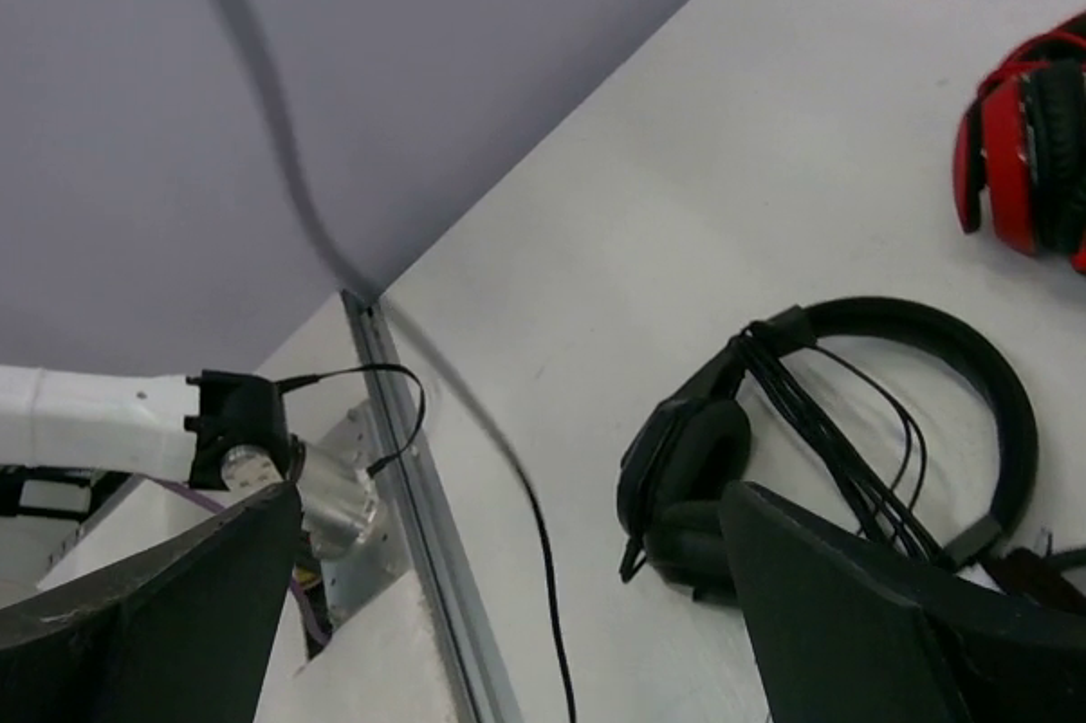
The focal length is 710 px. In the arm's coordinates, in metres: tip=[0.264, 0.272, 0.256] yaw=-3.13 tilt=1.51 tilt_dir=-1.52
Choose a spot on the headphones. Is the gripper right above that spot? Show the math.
Headphones: pixel (686, 453)
Going straight down, the gripper lands at: (857, 706)
Error right in the image ≈ -0.036 m
Error up in the image ≈ 0.117 m
Image right, in the arm's axes = (cos(yaw), sin(yaw)) = (cos(-3.13), sin(-3.13)) = (-1.000, -0.012)
Image up, in the arm's axes = (-sin(yaw), cos(yaw)) = (0.012, -1.000)
Move = error right × image right + error up × image up = -0.036 × (-1.000, -0.012) + 0.117 × (0.012, -1.000) = (0.037, -0.117) m
Goal = tip + move = (0.264, 0.272) + (0.037, -0.117) = (0.301, 0.155) m
Length of the move = √(0.037² + (-0.117)²) = 0.123 m
Lined up (within 0.02 m)? 0.123 ≥ 0.02, so no
